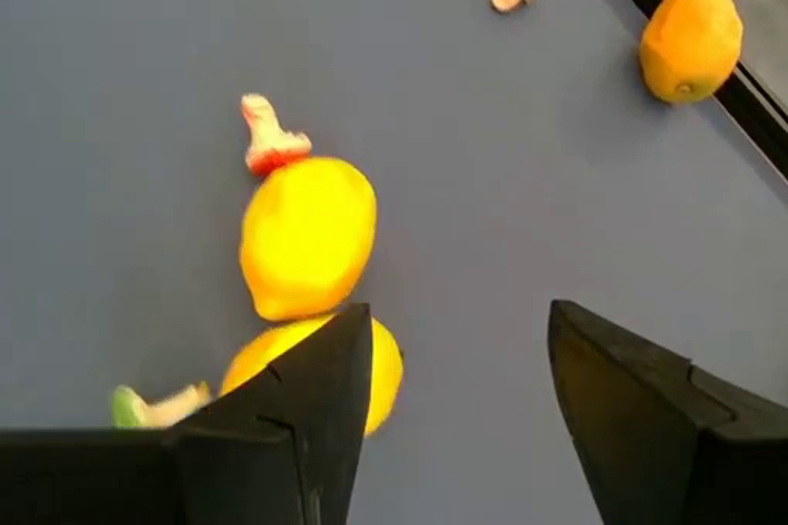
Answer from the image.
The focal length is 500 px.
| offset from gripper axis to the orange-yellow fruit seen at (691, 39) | 15.4 cm right and 6.6 cm up |
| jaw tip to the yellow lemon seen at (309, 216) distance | 9.5 cm |
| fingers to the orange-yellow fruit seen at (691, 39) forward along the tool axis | 21.7 cm |
